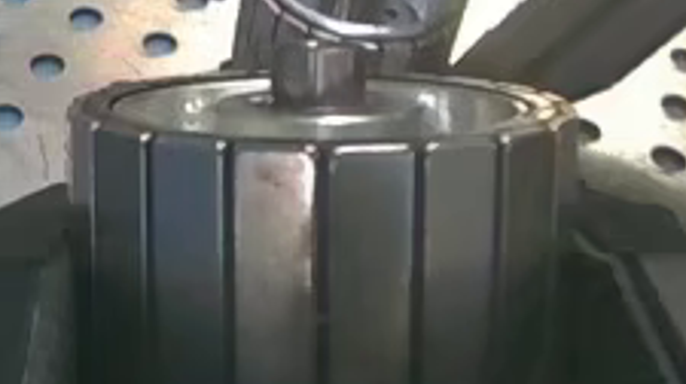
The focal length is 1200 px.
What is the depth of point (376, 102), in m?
0.10
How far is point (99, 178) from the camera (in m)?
0.09
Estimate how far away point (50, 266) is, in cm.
8.8
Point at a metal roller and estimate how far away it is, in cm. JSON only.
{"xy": [324, 242], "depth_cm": 8.1}
